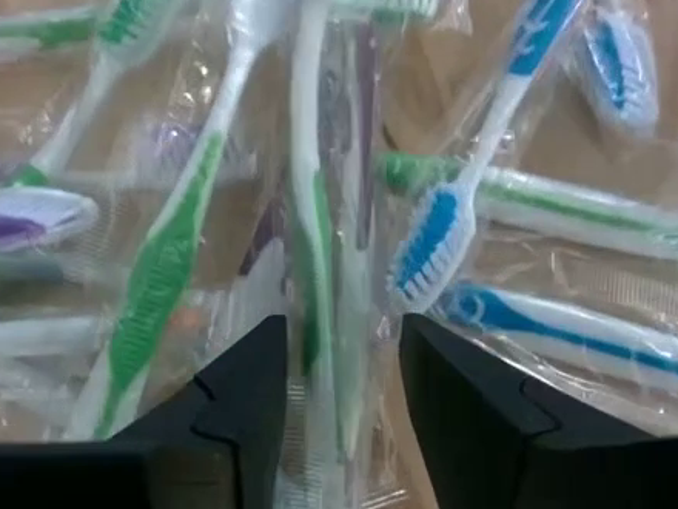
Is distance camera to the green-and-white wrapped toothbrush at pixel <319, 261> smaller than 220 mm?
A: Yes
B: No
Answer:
A
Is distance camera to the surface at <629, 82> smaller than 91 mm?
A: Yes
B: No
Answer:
B
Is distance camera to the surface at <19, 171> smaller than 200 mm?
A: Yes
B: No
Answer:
A
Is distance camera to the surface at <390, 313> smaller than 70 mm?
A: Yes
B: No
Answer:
B
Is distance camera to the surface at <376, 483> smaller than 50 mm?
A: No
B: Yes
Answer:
A
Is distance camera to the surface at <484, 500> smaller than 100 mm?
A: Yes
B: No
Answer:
A
